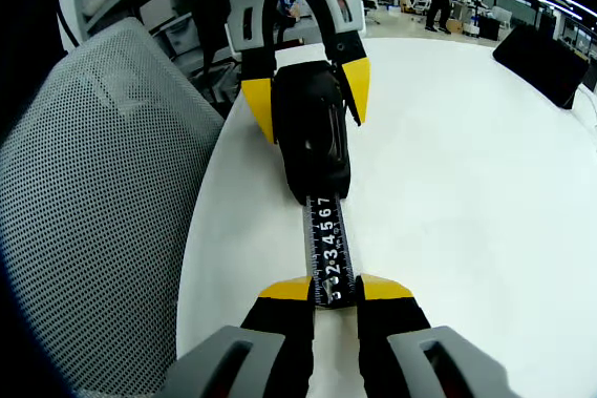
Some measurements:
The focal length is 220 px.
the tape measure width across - 2.3 centimeters.
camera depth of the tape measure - 13.1 centimeters.
